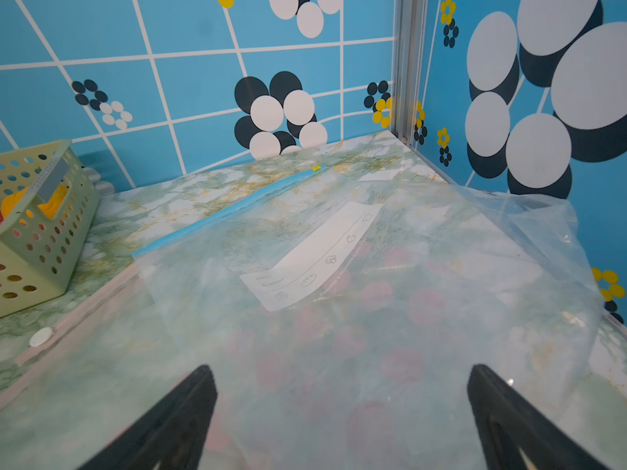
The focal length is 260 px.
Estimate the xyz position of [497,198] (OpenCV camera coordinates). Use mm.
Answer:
(242, -45, 325)

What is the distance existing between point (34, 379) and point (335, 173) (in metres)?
0.368

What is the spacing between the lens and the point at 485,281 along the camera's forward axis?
23.7cm

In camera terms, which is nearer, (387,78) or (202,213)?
(202,213)

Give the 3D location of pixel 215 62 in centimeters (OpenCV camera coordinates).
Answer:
(-14.8, -24.9, 41.4)

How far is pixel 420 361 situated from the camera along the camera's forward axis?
197mm

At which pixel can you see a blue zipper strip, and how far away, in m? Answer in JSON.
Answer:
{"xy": [230, 210], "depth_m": 0.365}

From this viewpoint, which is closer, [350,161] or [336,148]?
[350,161]

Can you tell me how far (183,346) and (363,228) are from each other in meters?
0.208

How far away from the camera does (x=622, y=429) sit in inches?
5.90

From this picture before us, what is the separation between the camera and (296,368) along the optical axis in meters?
0.208

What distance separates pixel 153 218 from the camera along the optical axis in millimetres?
378

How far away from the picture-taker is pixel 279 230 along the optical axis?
32.5 cm

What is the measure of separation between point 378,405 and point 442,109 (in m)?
0.439

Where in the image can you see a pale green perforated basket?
(6,264)

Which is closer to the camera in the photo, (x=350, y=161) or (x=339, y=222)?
(x=339, y=222)

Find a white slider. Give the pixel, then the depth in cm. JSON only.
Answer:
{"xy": [41, 337], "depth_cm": 26.4}

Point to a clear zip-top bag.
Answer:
(352, 285)

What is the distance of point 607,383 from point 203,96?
0.557 metres

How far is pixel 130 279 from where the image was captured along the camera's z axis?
0.987 ft

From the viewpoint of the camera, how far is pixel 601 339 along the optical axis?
0.612 feet
